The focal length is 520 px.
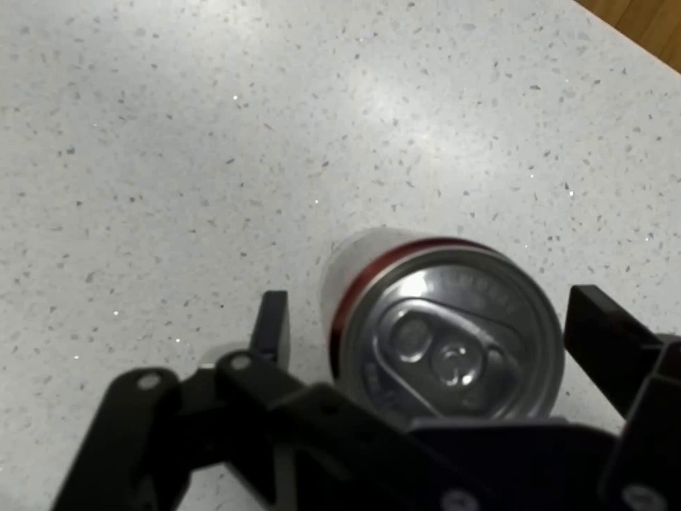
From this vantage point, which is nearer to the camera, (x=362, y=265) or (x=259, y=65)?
(x=362, y=265)

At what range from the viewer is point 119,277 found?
215 millimetres

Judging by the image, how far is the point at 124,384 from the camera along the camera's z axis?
0.106 m

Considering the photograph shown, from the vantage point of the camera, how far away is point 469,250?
0.123 metres

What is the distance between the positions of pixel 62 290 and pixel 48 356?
0.094ft

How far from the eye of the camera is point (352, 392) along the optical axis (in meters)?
0.124

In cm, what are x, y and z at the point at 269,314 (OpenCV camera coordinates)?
(-1.9, 1.6, 14.1)

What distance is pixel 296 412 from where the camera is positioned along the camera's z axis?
3.51 inches

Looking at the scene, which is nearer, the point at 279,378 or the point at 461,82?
the point at 279,378

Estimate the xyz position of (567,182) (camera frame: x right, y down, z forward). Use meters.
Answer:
(0.100, -0.032, 0.229)

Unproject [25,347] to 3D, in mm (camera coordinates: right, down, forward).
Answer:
(-131, 38, 214)

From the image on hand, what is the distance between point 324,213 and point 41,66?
12.9 cm

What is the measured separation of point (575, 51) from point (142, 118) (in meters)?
0.186

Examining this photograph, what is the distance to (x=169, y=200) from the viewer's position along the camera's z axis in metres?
0.215

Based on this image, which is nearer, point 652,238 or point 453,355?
point 453,355

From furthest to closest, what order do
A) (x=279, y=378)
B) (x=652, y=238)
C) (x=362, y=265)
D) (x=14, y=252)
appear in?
(x=652, y=238)
(x=14, y=252)
(x=362, y=265)
(x=279, y=378)

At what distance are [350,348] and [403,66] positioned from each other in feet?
0.467

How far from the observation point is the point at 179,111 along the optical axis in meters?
0.212

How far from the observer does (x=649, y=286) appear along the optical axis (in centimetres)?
23.6

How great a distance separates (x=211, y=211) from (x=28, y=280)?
0.264ft

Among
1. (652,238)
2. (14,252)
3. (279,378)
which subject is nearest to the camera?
(279,378)

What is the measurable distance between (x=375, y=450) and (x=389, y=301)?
0.153 feet

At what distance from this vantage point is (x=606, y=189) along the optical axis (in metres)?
0.230
